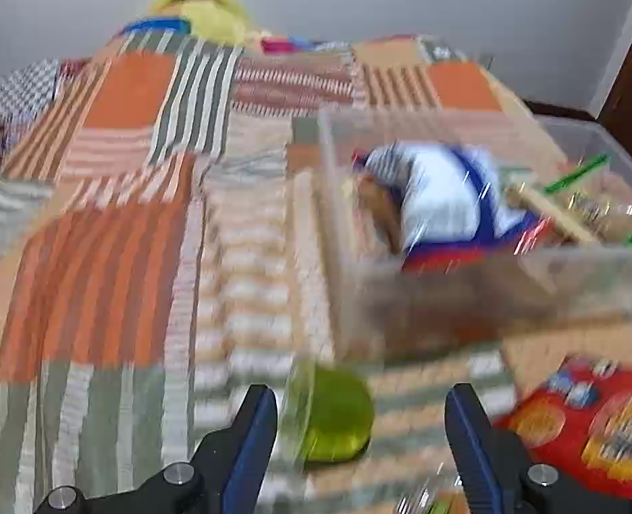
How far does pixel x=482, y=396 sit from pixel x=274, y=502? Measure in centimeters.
12.4
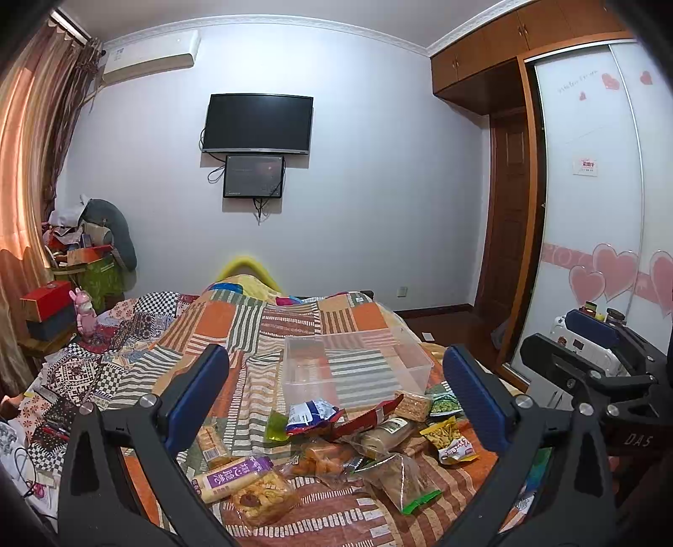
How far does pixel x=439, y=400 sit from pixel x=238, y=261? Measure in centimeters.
157.2
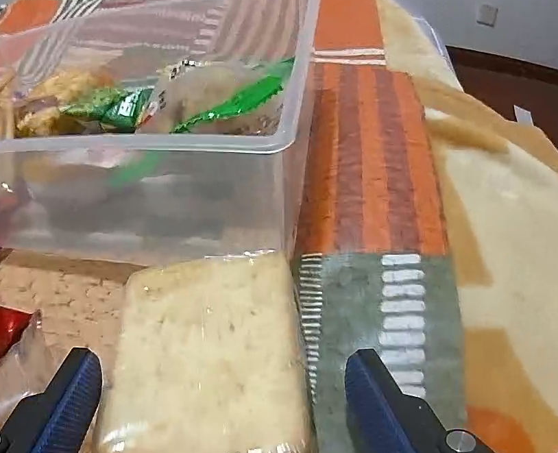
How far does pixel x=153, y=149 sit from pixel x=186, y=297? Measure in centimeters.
4.6
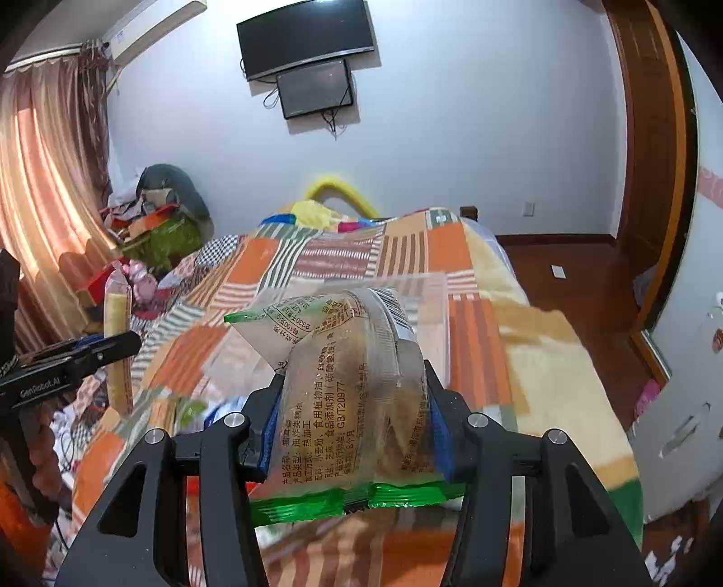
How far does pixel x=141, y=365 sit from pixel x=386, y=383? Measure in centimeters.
60.0
